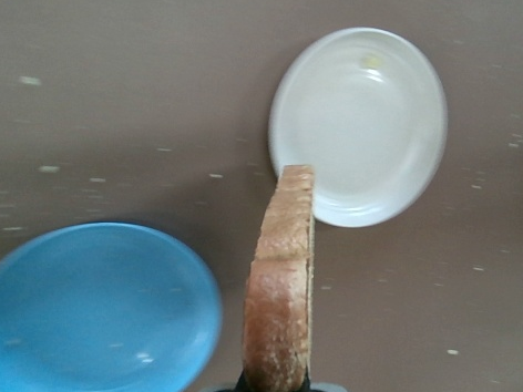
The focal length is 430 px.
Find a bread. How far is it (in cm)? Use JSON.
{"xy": [277, 298], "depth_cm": 12.4}
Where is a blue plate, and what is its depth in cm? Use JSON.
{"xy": [95, 318], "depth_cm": 39.0}
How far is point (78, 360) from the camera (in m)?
0.393
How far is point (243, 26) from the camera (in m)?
0.384
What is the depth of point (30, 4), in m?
0.319
